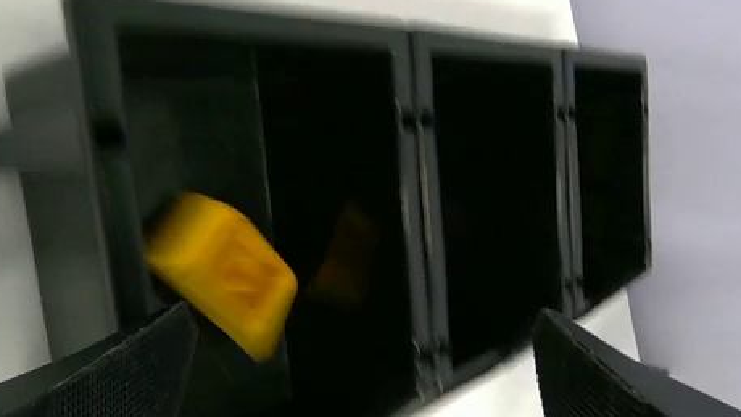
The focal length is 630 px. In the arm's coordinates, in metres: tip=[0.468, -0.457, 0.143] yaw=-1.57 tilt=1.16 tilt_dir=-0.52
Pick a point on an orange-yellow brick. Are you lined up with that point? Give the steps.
Orange-yellow brick: pixel (206, 250)
Going straight down, the gripper lands at: (125, 296)
Gap right in the picture ≈ 0.017 m
Gap up in the picture ≈ 0.017 m
Picture right, in the arm's axes = (cos(yaw), sin(yaw)) = (cos(-1.57), sin(-1.57)) = (0.001, -1.000)
Picture up, in the arm's axes = (-sin(yaw), cos(yaw)) = (1.000, 0.001)
Move = gap right × picture right + gap up × picture up = 0.017 × (0.001, -1.000) + 0.017 × (1.000, 0.001) = (0.017, -0.017) m
Goal = tip + move = (0.468, -0.457) + (0.017, -0.017) = (0.485, -0.474) m
Length of the move = √(0.017² + (-0.017)²) = 0.024 m
Lined up (within 0.02 m)? 0.024 ≥ 0.02, so no
